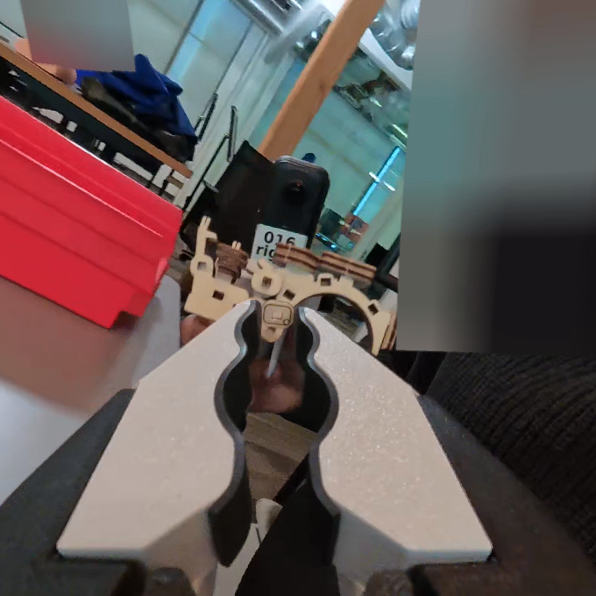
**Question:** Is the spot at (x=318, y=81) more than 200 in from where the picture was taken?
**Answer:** no

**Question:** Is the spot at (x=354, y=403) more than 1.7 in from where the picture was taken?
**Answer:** yes

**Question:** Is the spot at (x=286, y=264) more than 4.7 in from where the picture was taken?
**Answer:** yes

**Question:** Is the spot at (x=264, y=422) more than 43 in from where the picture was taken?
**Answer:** yes

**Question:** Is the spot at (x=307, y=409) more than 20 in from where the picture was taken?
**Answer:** no

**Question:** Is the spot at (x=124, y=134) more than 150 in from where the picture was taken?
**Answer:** no

